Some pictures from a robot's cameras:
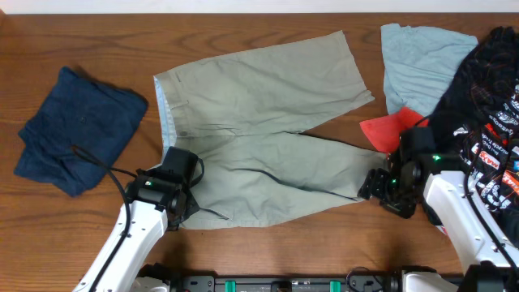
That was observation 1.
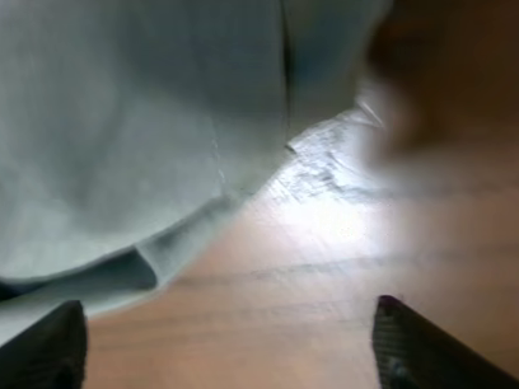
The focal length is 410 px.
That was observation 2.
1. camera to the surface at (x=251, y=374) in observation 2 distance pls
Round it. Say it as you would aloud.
Eighteen centimetres.
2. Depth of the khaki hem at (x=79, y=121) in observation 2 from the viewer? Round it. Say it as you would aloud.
Twelve centimetres.
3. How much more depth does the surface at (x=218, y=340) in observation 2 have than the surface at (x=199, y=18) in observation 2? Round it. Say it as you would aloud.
Seven centimetres.
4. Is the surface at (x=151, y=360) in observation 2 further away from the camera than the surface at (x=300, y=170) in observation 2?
Yes.
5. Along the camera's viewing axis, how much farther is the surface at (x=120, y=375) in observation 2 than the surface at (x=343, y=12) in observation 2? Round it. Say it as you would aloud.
Ten centimetres.
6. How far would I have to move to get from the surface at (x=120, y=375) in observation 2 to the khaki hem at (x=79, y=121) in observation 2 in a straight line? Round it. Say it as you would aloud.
Fourteen centimetres.
